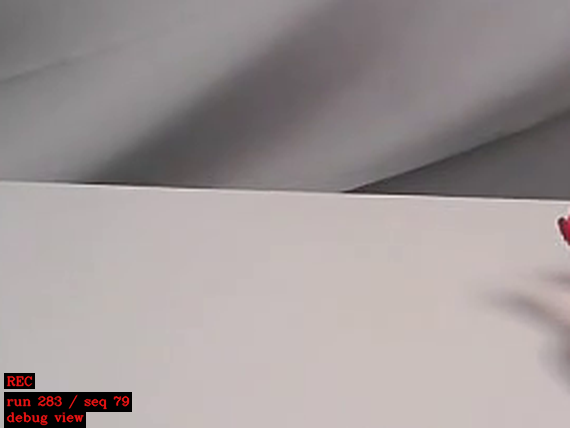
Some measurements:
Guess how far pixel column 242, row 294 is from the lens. 56.2 cm
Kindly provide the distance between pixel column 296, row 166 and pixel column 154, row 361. 41.4 cm
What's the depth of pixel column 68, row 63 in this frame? 85.7 cm
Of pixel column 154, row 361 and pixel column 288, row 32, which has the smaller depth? pixel column 154, row 361
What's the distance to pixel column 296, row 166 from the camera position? 89.3 cm
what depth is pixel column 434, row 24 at 82.4 cm
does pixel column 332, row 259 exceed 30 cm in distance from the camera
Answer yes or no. yes
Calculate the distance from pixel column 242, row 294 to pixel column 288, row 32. 32.9 cm
